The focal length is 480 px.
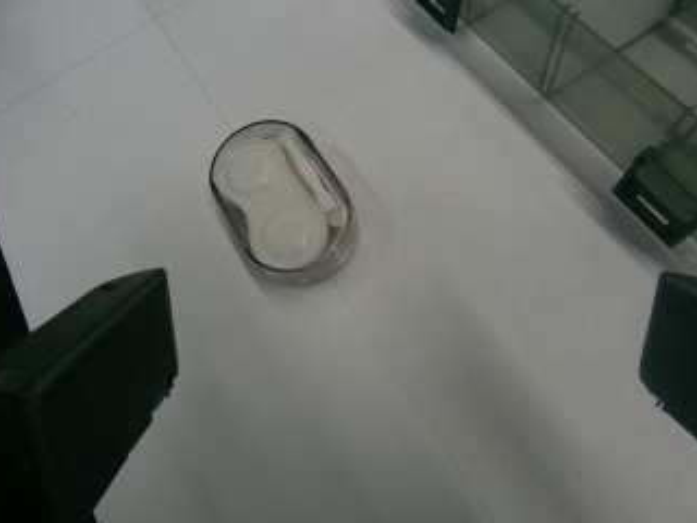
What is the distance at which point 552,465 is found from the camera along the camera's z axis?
14.0cm

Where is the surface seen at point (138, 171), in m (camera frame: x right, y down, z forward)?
(-0.089, -0.038, 0.203)

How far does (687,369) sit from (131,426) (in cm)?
9.3

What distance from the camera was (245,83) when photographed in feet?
0.685

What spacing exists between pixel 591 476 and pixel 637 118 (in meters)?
0.107

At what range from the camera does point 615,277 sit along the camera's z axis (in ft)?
0.507

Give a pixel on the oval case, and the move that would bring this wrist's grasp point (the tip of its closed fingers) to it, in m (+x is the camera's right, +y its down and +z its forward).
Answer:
[284,203], offset (-0.035, -0.026, 0.053)

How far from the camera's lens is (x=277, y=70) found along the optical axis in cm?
20.8

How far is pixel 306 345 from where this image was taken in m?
0.166

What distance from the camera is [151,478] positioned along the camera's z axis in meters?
0.159

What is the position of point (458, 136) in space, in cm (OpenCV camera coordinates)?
(4.3, -4.9, 18.2)

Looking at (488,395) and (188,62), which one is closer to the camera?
(488,395)

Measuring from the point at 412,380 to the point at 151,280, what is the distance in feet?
0.320

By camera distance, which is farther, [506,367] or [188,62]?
[188,62]

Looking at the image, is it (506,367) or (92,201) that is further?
(92,201)

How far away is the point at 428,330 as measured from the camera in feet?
0.525

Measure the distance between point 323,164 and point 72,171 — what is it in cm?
11.9

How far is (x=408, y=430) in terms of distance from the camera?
0.151 metres
